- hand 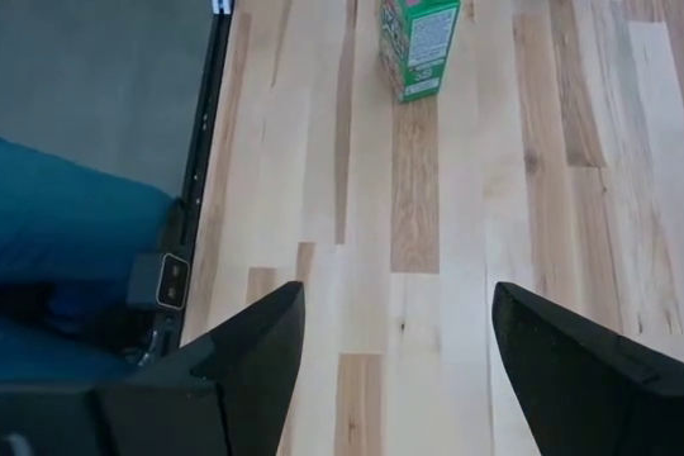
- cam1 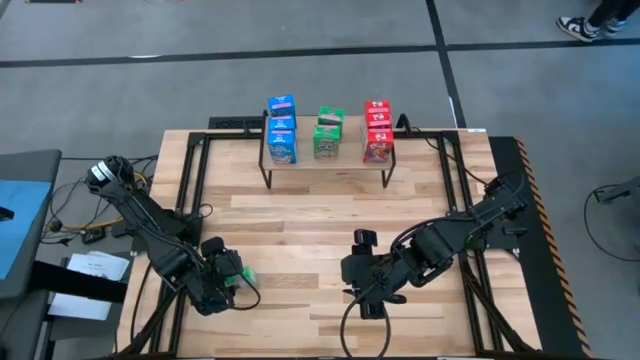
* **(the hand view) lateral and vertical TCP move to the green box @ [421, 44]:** right: 4 cm, up: 8 cm
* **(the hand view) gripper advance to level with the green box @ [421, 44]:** 29 cm
